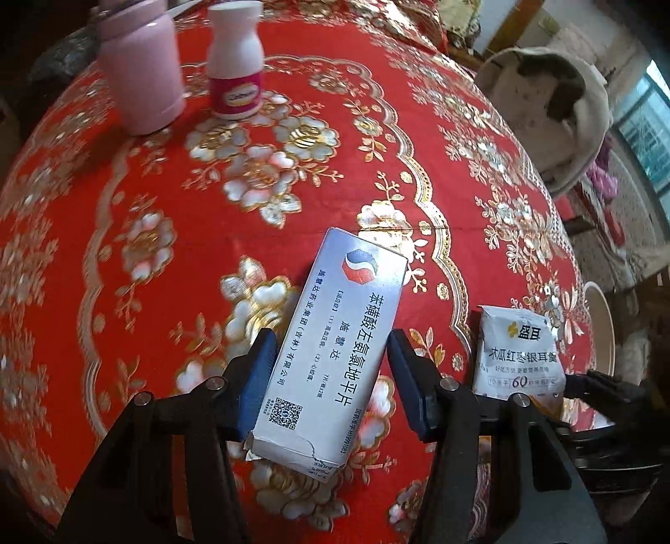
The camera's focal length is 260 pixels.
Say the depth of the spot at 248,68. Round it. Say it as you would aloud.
Fifteen centimetres

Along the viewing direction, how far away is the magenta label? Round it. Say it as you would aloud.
Sixteen centimetres

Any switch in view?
No

